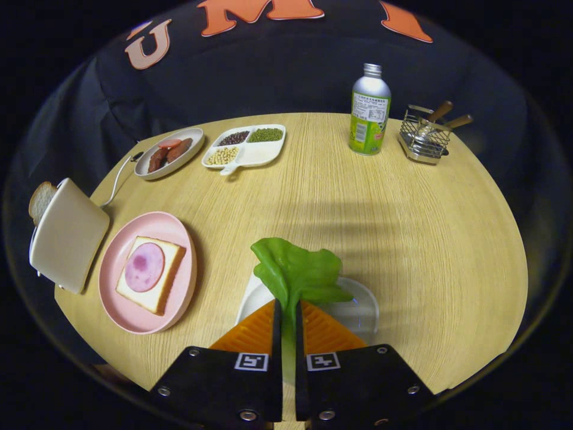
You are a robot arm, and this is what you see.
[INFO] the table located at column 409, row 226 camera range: 217 millimetres
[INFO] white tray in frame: Yes
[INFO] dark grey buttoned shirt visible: No
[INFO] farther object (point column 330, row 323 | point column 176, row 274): Point column 176, row 274
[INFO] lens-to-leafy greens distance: 158 millimetres
